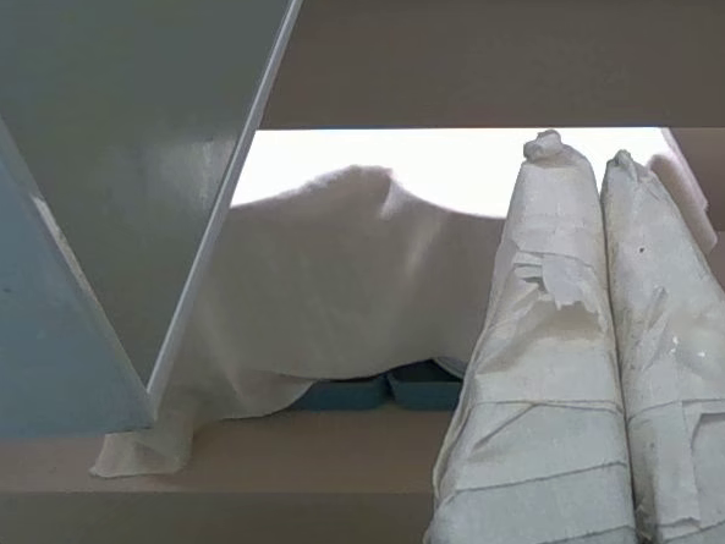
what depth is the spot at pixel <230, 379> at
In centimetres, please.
74.5 centimetres
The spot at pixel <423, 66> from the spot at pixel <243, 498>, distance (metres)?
0.482 metres
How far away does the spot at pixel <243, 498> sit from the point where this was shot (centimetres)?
75.4 centimetres
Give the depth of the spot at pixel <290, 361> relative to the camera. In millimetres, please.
727 millimetres
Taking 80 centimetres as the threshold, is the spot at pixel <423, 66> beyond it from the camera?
no
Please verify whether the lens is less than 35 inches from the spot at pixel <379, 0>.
yes
